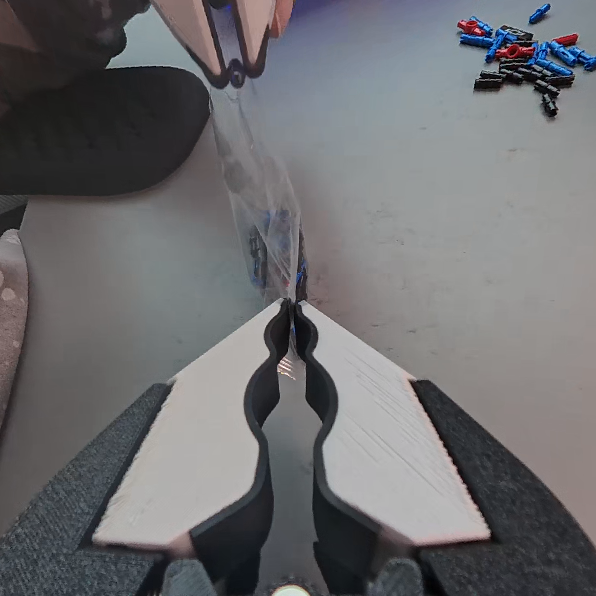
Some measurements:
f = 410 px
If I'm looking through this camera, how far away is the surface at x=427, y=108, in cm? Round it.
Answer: ~29 centimeters
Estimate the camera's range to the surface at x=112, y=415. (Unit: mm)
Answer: ~196 millimeters
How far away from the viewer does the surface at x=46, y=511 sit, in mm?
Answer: ~64 millimeters
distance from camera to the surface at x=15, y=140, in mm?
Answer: ~329 millimeters
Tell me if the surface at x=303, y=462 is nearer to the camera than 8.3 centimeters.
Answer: nope
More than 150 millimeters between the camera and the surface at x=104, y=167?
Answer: yep
